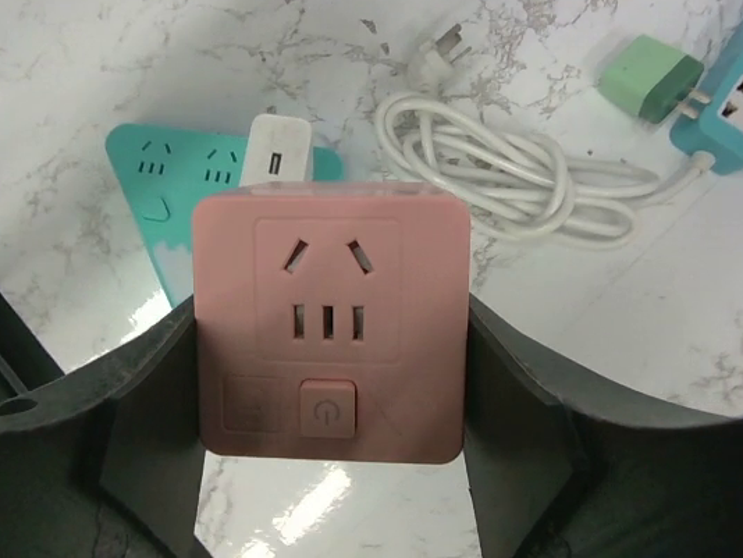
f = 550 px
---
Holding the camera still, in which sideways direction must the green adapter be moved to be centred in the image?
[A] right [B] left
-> [B] left
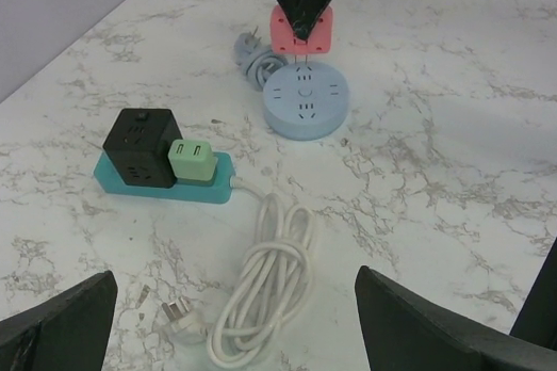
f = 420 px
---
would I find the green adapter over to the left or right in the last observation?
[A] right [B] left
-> [B] left
